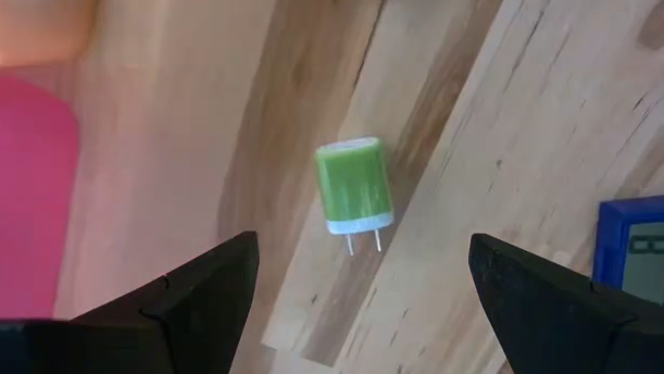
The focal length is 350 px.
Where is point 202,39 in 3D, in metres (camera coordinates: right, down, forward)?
(-0.057, -0.064, 0.154)

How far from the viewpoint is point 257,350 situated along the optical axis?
0.659 feet

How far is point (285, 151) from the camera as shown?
16.7 cm

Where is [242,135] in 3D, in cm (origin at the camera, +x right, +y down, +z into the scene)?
(-4.2, -2.4, 16.6)

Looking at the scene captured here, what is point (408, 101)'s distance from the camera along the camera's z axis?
0.157 meters

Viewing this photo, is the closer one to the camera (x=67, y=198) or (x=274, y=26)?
(x=274, y=26)

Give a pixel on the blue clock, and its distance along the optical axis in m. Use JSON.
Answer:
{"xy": [639, 250], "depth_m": 0.159}

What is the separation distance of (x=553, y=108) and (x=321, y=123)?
10.3cm

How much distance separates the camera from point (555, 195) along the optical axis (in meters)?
0.165

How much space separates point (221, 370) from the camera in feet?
0.263

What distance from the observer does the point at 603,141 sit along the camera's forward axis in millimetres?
157

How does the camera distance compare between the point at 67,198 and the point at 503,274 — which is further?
the point at 67,198

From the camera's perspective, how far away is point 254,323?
0.196 metres

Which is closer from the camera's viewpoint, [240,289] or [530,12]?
[240,289]

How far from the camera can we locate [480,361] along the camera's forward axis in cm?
19.5

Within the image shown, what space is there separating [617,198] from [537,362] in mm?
129

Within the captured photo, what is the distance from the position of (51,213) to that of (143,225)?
0.048 m

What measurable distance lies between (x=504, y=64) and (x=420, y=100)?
38mm
